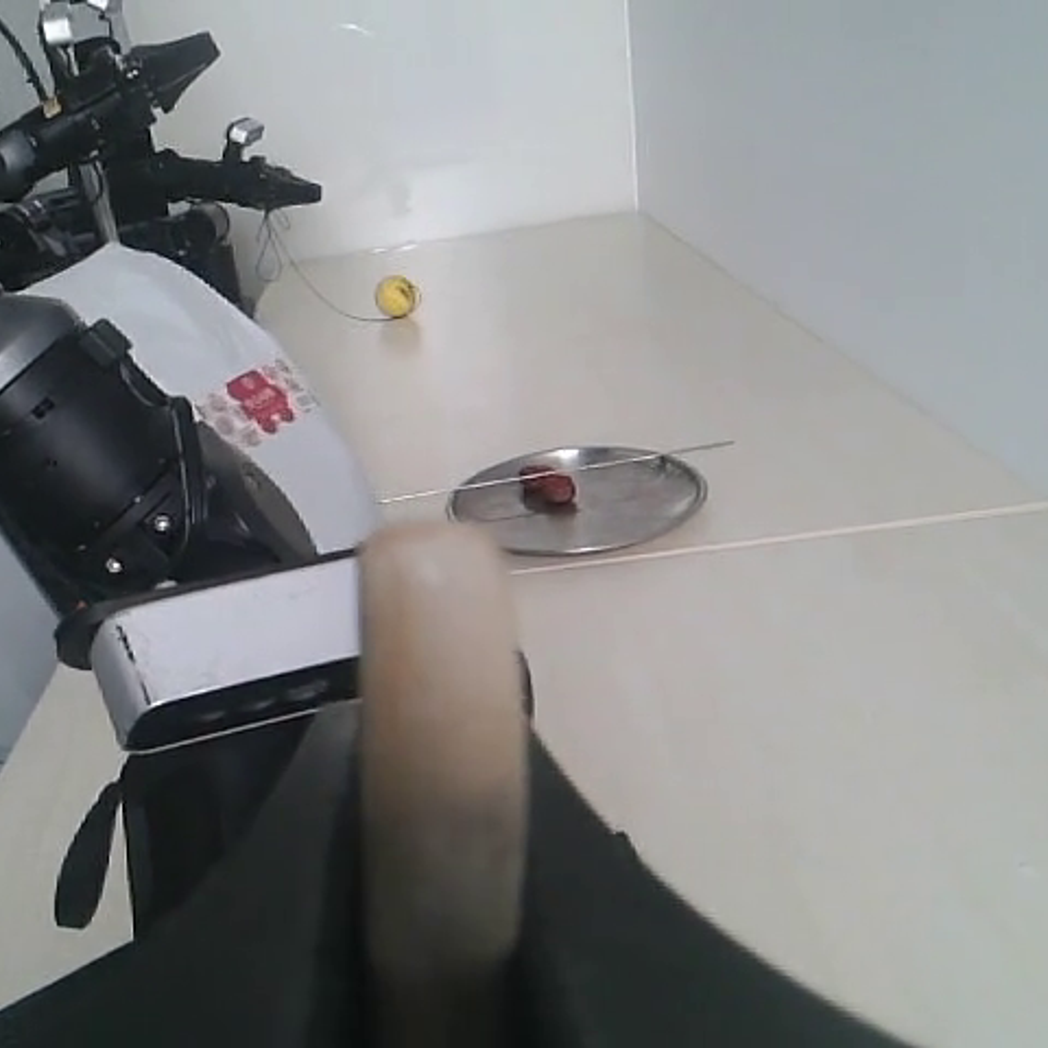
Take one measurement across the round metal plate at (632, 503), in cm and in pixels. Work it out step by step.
Actual size ≈ 20.0 cm
Opposite edges: (450, 499), (704, 499)
Size in the image = 704 - 450 = 254 px
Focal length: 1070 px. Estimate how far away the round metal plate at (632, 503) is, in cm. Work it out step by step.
Distance from the camera = focal length × actual size / size in the image = 1070 × 20.0 / 254 = 84.3 cm
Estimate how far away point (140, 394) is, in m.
0.346
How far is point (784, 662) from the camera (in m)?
0.623
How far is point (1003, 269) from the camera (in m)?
0.760
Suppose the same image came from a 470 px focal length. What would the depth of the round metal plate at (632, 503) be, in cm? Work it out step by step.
Distance from the camera = focal length × actual size / size in the image = 470 × 20.0 / 254 = 37.0 cm
